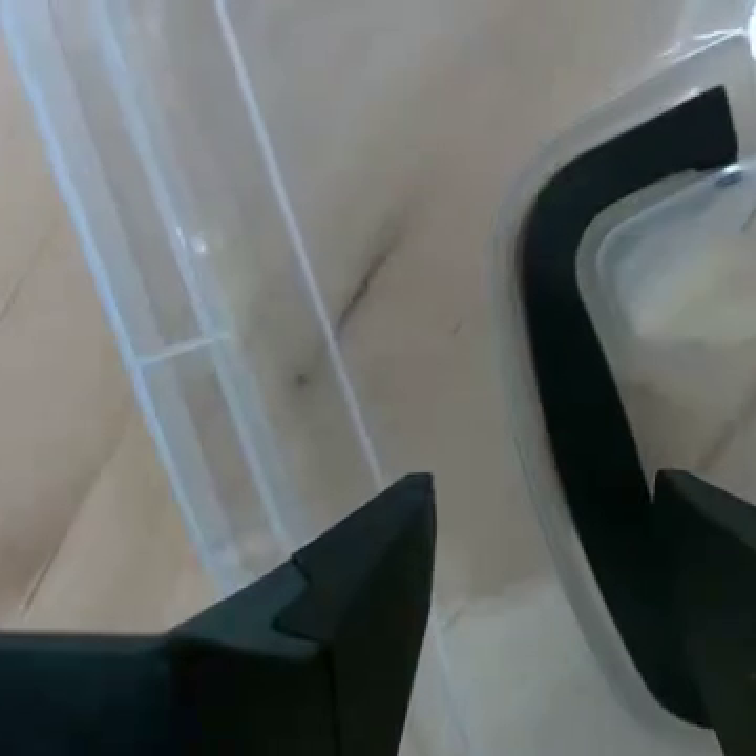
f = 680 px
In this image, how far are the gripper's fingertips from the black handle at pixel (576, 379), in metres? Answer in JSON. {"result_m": 0.021}
